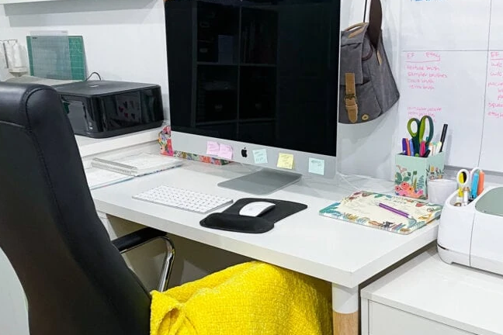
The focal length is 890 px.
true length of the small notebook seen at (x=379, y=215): 0.3 m.
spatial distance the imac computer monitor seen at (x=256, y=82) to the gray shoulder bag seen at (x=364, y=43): 0.3 m.
